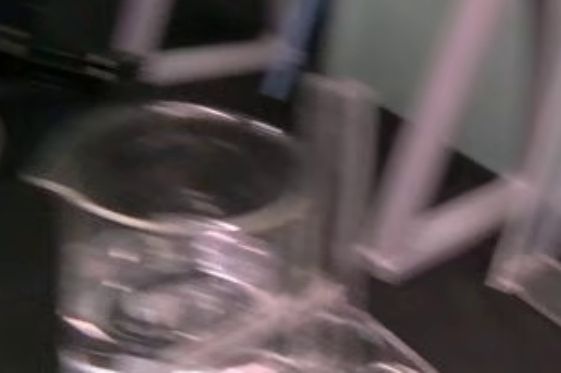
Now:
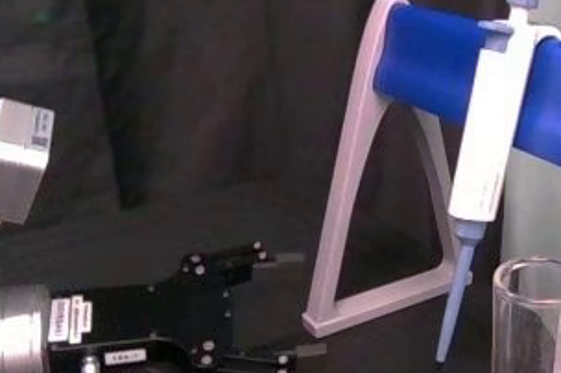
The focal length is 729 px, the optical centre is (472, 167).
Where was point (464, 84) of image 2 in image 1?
out of view
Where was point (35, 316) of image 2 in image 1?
out of view
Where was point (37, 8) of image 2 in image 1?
out of view
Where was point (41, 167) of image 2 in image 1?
out of view
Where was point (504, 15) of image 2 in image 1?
out of view
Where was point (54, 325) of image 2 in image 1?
out of view
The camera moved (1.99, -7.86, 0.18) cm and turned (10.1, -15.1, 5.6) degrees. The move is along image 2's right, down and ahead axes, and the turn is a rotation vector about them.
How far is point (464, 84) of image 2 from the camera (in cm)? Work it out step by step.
In image 1: out of view, so can't triangulate
Estimated depth ≈ 49.0 cm
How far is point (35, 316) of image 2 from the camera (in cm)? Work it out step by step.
In image 1: out of view, so can't triangulate
Estimated depth ≈ 38.6 cm
